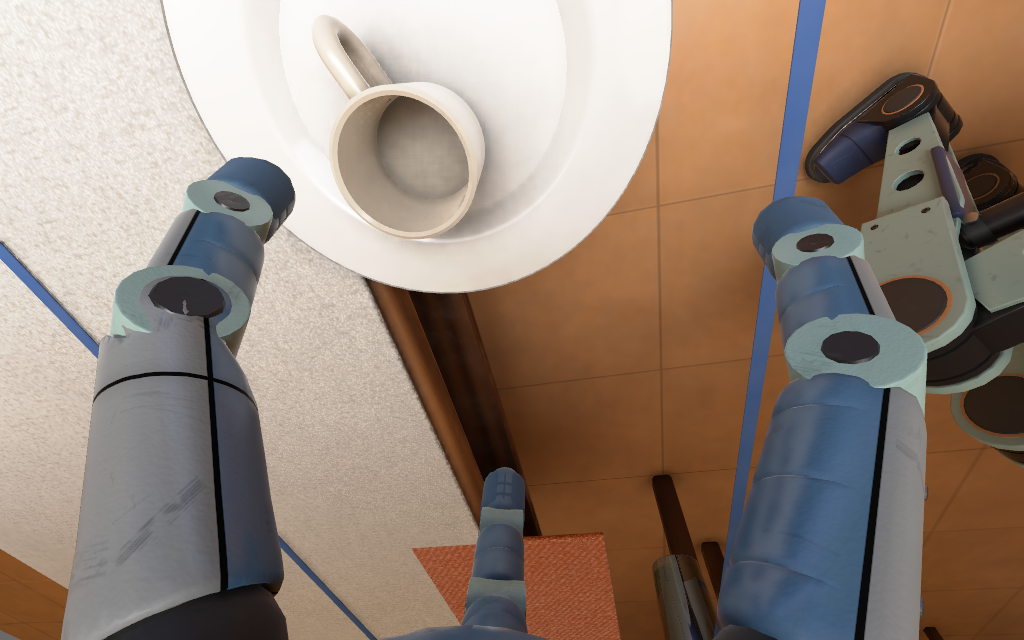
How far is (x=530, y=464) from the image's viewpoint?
106.4 cm

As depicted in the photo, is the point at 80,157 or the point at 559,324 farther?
the point at 559,324

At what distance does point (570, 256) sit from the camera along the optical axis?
2.410 feet

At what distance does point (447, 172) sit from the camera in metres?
0.248

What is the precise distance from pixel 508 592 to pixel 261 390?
0.332m

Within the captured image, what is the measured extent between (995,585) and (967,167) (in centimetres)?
150.5

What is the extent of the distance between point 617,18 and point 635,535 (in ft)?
4.378

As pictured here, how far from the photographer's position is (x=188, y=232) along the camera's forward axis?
0.254 feet

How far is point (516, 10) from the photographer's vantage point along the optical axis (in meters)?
0.208

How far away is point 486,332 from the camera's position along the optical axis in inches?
32.97

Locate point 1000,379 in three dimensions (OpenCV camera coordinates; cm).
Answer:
(54.5, 6.6, 45.4)

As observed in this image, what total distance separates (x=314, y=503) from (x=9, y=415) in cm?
30.3

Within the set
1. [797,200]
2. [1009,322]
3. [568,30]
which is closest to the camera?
[797,200]

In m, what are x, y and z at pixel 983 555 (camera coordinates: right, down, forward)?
(1.373, 0.686, 1.184)

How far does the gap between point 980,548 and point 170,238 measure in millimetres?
1902

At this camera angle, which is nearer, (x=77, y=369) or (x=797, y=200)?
(x=797, y=200)

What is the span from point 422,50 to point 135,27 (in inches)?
6.10

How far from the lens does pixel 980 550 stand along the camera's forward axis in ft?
3.843

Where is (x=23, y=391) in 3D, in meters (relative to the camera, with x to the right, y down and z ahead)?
(-0.461, 0.068, 0.384)

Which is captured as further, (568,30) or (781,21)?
(781,21)

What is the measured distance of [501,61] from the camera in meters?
0.220

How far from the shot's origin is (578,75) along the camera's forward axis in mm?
218

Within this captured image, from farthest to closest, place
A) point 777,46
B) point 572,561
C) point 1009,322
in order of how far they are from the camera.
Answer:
point 777,46 → point 572,561 → point 1009,322
